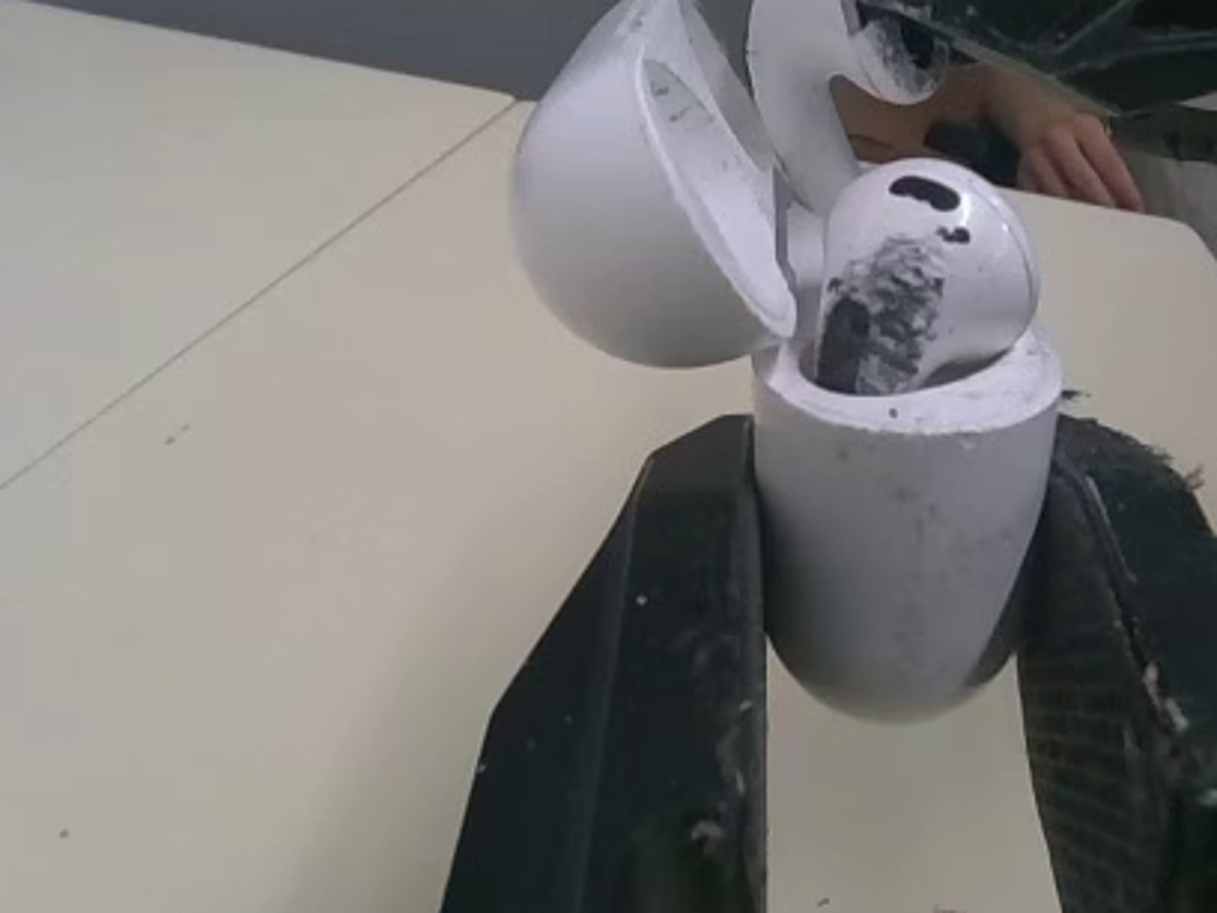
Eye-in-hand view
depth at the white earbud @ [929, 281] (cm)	7
